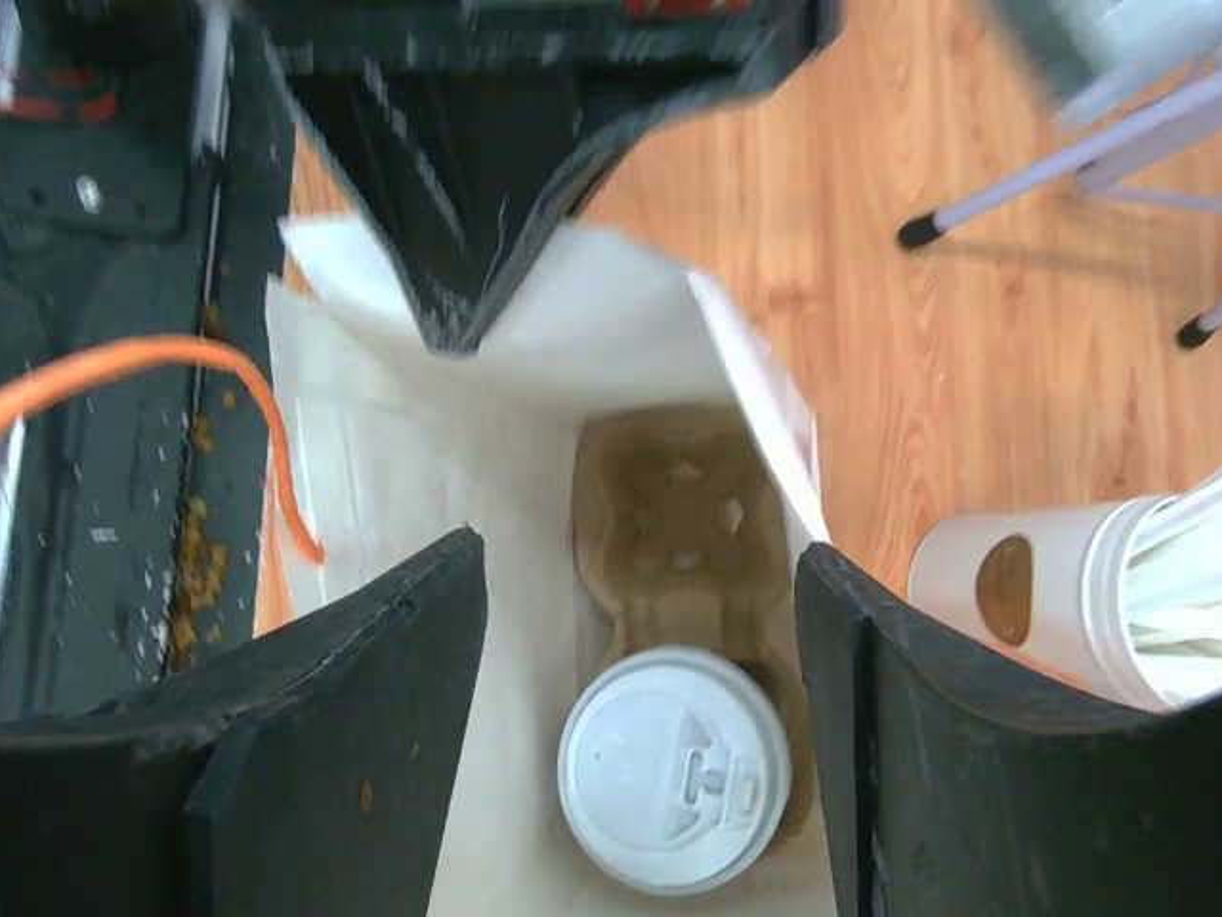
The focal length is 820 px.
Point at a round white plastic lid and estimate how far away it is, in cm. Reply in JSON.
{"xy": [671, 759], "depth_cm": 31.4}
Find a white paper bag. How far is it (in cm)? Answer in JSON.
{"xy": [434, 440], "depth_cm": 26.3}
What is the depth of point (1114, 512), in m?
0.398
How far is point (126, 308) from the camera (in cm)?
37.3
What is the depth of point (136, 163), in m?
0.379
